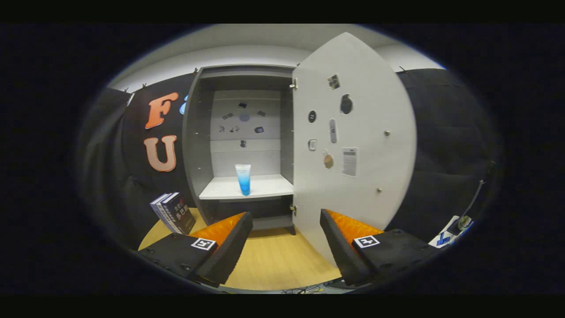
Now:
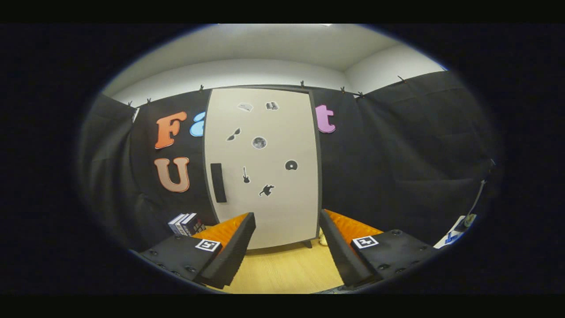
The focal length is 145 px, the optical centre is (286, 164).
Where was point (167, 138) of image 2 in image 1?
[157, 118]
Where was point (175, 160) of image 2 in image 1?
[163, 139]
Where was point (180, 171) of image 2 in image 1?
[168, 150]
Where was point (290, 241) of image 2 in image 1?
[270, 224]
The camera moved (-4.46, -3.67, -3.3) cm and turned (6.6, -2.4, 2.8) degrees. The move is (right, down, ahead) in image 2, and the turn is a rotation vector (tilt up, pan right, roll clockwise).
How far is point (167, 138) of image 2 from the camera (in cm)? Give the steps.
In image 1: (157, 118)
Lens distortion: too large to triangulate
Depth ~ 82.2 cm
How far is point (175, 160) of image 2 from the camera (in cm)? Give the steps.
In image 1: (163, 139)
Lens distortion: too large to triangulate
Depth ~ 84.5 cm
